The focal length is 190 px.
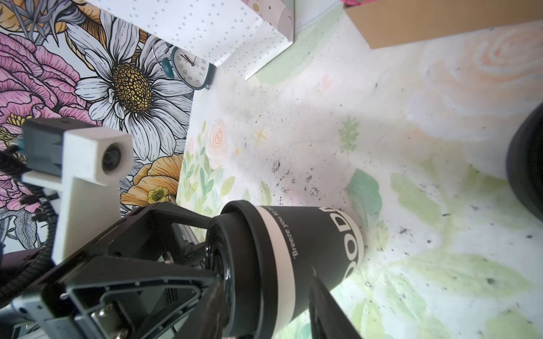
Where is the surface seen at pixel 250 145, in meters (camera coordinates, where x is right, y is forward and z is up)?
(-0.027, 0.320, 0.049)

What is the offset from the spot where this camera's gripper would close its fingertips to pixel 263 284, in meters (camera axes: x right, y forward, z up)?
(-0.002, 0.011, -0.005)

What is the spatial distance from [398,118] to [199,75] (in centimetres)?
39.2

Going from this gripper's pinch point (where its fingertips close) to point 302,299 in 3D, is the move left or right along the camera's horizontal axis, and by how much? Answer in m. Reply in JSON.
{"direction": "right", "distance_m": 0.022}

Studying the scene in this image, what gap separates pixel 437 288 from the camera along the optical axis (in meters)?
0.144

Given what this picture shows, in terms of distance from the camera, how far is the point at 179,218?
17.7cm

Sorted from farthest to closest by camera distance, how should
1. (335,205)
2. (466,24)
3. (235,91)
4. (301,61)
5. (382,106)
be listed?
(235,91)
(301,61)
(335,205)
(382,106)
(466,24)

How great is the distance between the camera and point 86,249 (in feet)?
0.412

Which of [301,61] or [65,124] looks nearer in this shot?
[65,124]

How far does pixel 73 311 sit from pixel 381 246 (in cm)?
22.7

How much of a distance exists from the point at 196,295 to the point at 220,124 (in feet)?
1.078

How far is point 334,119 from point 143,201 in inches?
23.63

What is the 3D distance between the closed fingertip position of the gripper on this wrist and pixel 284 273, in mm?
21

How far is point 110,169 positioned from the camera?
128 millimetres

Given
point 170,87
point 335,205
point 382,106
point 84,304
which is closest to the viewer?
point 84,304

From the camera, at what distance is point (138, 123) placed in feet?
1.638

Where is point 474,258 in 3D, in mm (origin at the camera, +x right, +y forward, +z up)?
(144, 131, -52)

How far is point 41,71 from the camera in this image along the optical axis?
1.234 ft

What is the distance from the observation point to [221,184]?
0.387 m

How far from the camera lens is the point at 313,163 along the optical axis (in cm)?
22.8

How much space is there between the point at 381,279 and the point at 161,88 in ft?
1.928

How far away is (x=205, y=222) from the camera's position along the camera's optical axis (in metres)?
0.178

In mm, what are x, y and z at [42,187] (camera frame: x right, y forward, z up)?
(-141, 120, -6)

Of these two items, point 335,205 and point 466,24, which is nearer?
point 466,24

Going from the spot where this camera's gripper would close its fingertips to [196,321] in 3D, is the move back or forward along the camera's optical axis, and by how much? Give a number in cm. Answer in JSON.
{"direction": "back", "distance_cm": 3.0}

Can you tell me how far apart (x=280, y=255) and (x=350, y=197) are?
112 millimetres

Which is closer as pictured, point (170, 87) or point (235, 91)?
point (235, 91)
